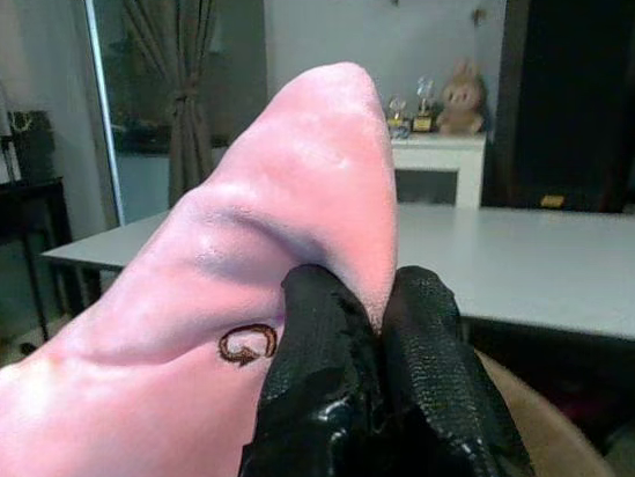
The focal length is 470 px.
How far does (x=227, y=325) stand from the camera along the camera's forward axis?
106 millimetres

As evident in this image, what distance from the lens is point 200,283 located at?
106 millimetres

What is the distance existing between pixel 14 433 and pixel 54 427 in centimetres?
1.0

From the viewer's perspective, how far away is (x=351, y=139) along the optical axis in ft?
0.336

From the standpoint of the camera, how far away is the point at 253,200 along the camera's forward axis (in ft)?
0.331

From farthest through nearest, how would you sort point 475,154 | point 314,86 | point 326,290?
point 475,154, point 314,86, point 326,290

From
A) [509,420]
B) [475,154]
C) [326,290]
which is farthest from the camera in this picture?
[475,154]

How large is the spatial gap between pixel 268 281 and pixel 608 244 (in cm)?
96.7

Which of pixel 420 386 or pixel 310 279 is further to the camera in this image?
pixel 310 279

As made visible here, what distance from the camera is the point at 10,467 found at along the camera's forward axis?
104 millimetres

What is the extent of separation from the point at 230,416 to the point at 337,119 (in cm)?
7.0

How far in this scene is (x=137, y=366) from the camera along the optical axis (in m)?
0.108

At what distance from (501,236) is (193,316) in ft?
3.035

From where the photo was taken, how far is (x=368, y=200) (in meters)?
0.094

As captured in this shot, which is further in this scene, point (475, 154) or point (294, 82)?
point (475, 154)

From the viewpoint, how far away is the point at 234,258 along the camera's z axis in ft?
0.339

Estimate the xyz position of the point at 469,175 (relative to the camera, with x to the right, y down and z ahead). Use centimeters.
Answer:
(37.3, -15.4, 114.2)

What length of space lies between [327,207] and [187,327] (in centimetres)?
4.2

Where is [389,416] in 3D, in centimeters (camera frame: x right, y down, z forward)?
(1.0, 2.4, 6.4)

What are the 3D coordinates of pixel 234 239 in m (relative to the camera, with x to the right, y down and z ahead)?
(-0.018, 0.000, 0.103)

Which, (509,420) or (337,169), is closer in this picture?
(509,420)

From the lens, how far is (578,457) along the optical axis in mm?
447

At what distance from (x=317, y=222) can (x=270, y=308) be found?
0.024 meters
